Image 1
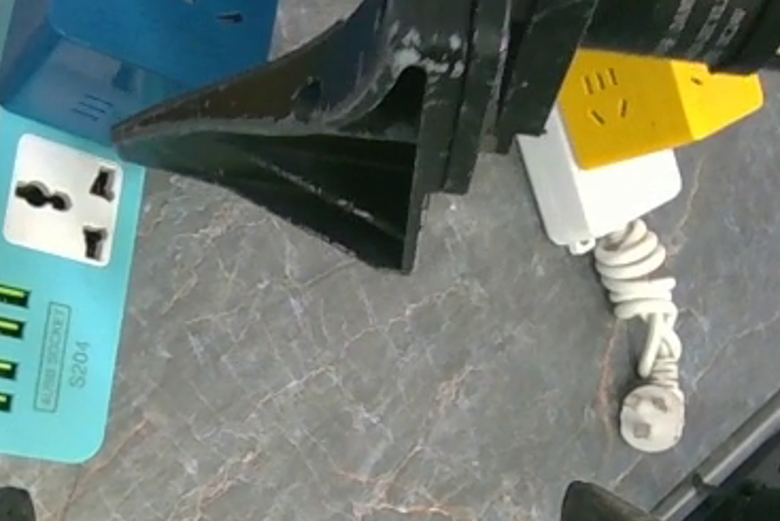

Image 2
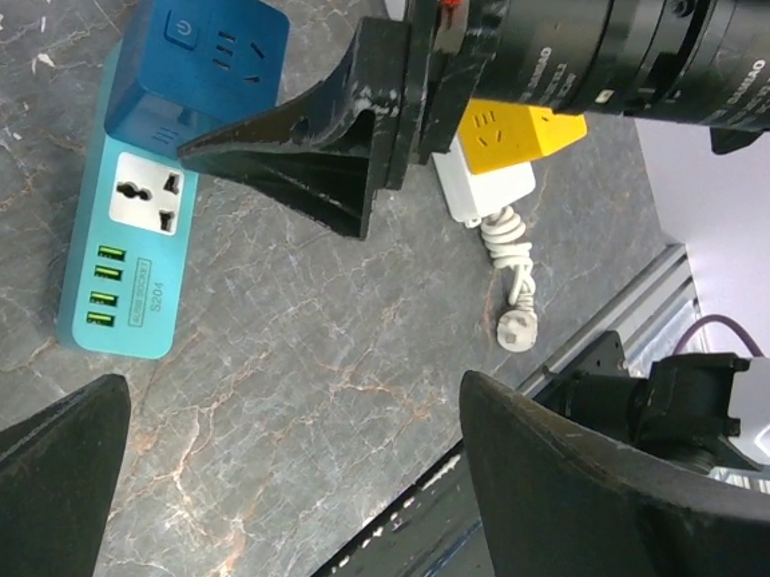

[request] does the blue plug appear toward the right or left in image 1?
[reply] left
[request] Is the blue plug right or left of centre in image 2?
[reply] left
